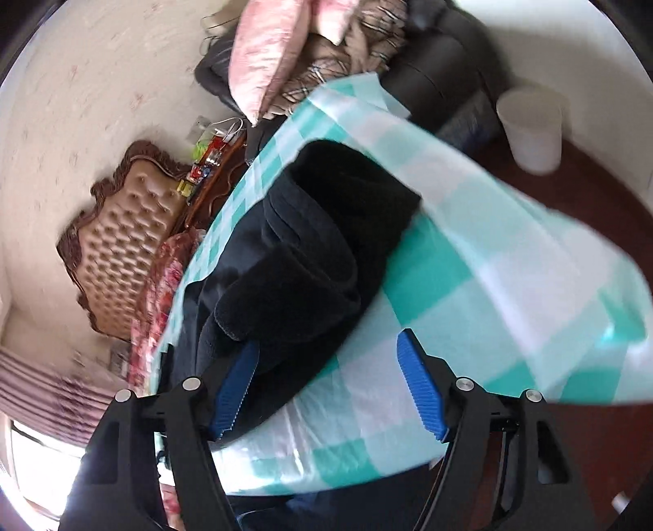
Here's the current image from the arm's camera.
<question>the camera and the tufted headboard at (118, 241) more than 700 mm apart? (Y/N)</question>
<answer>Y</answer>
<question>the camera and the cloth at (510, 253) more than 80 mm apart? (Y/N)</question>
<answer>Y</answer>
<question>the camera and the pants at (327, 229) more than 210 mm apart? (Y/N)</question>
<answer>N</answer>
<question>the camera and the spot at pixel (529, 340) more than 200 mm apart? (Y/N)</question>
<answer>N</answer>
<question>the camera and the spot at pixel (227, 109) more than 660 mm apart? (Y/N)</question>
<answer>Y</answer>
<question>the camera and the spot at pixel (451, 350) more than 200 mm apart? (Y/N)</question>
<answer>N</answer>
